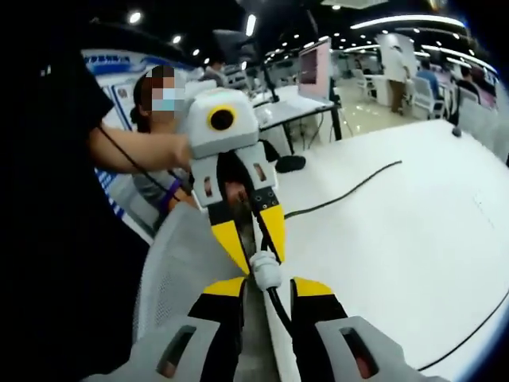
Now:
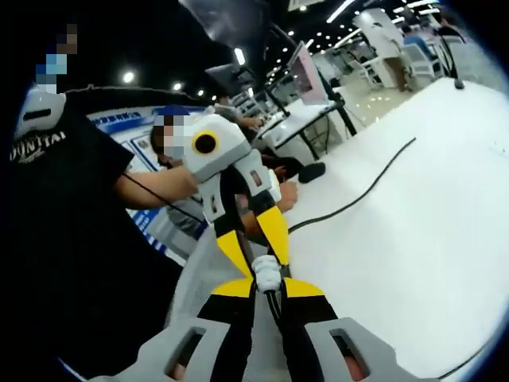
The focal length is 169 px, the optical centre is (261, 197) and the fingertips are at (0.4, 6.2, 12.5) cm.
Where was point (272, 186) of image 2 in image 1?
[275, 184]
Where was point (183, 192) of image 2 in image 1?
[165, 163]
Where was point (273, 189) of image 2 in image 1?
[276, 187]
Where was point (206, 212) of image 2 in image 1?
[197, 193]
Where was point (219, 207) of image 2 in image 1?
[214, 191]
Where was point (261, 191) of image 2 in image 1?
[265, 186]
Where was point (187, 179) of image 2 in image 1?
[173, 150]
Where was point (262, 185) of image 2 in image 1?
[266, 180]
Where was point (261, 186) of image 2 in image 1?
[265, 182]
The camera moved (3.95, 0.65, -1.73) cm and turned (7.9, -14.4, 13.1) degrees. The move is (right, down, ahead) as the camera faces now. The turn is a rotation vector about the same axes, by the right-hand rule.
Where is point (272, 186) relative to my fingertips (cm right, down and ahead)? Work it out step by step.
In image 1: (275, 184)
Lens distortion: small
Without the rotation = (275, 184) rotated by (-7.9, 14.4, -13.1) degrees = (318, 199)
Disparity in x = 318 - 272 = 46 px
Pixels from centre = 318 - 261 = 57 px
Depth = (focal length · move right - pixels from centre · move ahead) / disparity = (169 · 3.95 - 57 · (-1.73)) / 46 = (667.55 - (-98.61)) / 46 = 766.16 / 46 = 16.7 cm
Right of the camera = (x - centre x) · depth / focal length = (272 - 261) · 16.7 / 169 = 1.1 cm
Down from the camera = (y - centre y) · depth / focal length = (186 - 197) · 16.7 / 169 = -1.1 cm
Offset = (right, down, depth) - fingertips = (1.1, -1.1, 16.7) - (0.4, 6.2, 12.5) = (0.7, -7.3, 4.2) cm
Would the fingertips close on that exact spot? no
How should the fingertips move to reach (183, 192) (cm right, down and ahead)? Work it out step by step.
In image 1: (165, 163)
Lens distortion: too large to triangulate
Depth by eye ≈ 30.9 cm
Right of the camera ≈ -15.6 cm
Down from the camera ≈ -1.1 cm
Offset = (right, down, depth) - fingertips = (-15.6, -1.1, 30.9) - (0.4, 6.2, 12.5) = (-16.0, -7.3, 18.4) cm
Would the fingertips close on that exact spot? no
